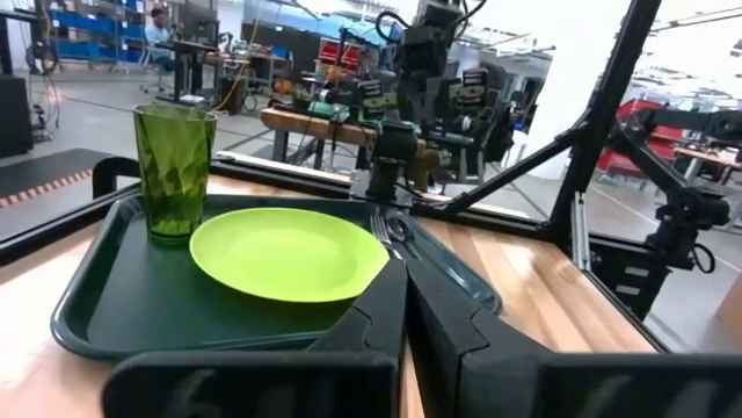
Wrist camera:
Input: Quick one: depth of the tray? Round it. Write numbers in words.
Output: Thirty-three centimetres
Input: Quick one: depth of the plate? Round it. Write numbers in words.
Output: Fifty centimetres
Input: Quick one: depth of the cup? Round it. Write numbers in words.
Output: Forty-four centimetres
